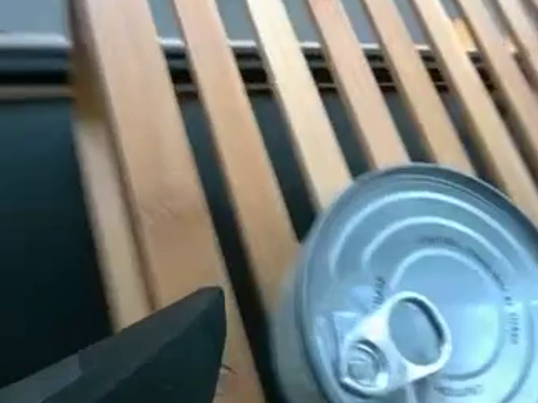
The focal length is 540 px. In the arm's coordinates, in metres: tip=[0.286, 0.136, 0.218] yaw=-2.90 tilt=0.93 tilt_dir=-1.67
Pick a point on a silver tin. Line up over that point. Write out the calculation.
Silver tin: at (432, 332)
Where the gripper would land: (350, 339)
Gap right in the picture ≈ 0.022 m
Gap up in the picture ≈ 0.005 m
Picture right, in the arm's axes = (cos(yaw), sin(yaw)) = (cos(-2.90), sin(-2.90)) = (-0.971, -0.239)
Picture up, in the arm's axes = (-sin(yaw), cos(yaw)) = (0.239, -0.971)
Move = gap right × picture right + gap up × picture up = 0.022 × (-0.971, -0.239) + 0.005 × (0.239, -0.971) = (-0.020, -0.010) m
New position = tip + move = (0.286, 0.136) + (-0.020, -0.010) = (0.266, 0.126) m
Distance to move = √((-0.020)² + (-0.010)²) = 0.022 m
Lined up to begin with (within 0.02 m)? 0.022 ≥ 0.02, so no
